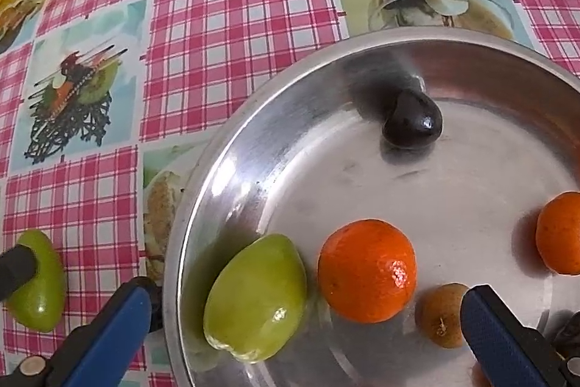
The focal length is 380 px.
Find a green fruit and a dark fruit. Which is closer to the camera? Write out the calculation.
Green fruit: at (256, 300), depth ≈ 13.1 cm
Dark fruit: at (412, 124), depth ≈ 15.8 cm
Compare the depths: 13.1 < 15.8
Closer to the camera: green fruit
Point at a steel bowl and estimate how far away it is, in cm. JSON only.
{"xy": [300, 163], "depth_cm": 17.5}
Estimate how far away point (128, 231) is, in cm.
18.2
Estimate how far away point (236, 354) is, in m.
0.13
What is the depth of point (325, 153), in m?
0.18
